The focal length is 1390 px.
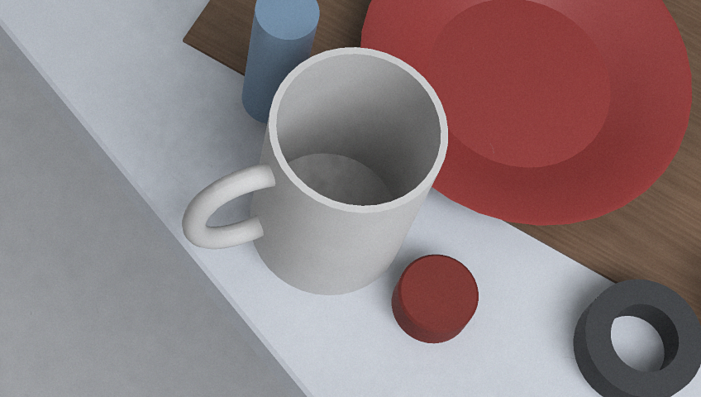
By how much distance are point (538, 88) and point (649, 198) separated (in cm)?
7.7

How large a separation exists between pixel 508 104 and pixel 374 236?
0.144 meters

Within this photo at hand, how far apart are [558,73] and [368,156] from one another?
0.367 ft

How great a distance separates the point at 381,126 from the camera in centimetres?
61.8

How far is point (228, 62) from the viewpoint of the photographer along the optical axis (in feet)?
2.207

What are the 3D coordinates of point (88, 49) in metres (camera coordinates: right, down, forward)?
(-0.126, -0.072, 0.668)

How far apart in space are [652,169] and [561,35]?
0.284 feet

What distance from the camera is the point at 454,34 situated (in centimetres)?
69.1

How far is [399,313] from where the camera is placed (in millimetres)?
628

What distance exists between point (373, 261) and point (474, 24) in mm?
154

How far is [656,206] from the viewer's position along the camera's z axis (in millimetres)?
676

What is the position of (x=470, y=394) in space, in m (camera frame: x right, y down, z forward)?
(0.055, 0.089, 0.631)

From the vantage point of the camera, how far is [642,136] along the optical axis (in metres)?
0.674

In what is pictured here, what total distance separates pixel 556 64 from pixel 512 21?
0.031m

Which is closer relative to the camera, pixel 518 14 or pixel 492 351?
pixel 492 351

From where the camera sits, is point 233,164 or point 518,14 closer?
point 233,164

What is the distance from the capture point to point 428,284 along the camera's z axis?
2.054 feet

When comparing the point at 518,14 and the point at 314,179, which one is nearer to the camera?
the point at 314,179

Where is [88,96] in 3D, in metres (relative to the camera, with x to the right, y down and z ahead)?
(-0.125, -0.048, 0.659)

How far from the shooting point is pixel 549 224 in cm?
64.2

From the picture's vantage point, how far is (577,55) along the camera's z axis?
69.7cm
